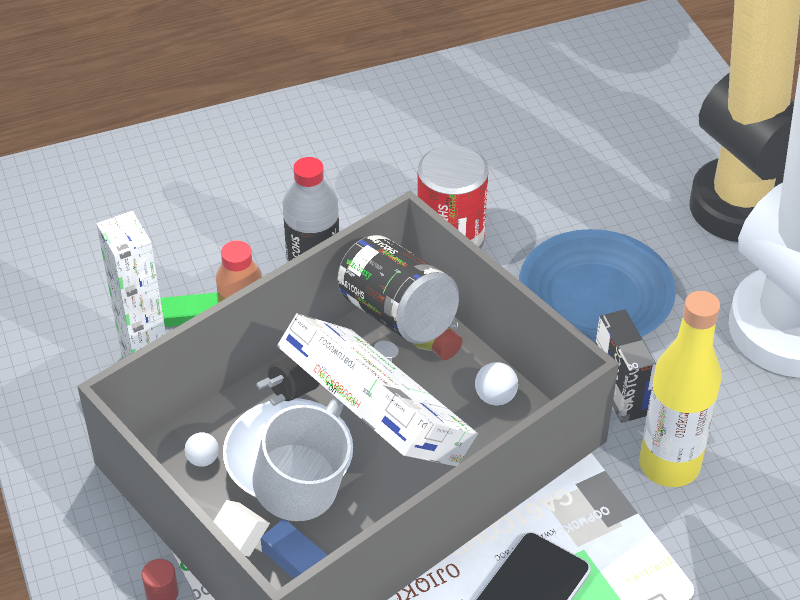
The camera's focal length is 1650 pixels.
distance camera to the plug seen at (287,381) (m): 1.60
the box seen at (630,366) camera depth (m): 1.58
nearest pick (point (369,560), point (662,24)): point (369,560)
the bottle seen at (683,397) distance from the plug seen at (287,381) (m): 0.38
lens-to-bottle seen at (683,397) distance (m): 1.49
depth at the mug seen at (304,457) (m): 1.56
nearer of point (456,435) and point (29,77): point (456,435)
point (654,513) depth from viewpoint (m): 1.57
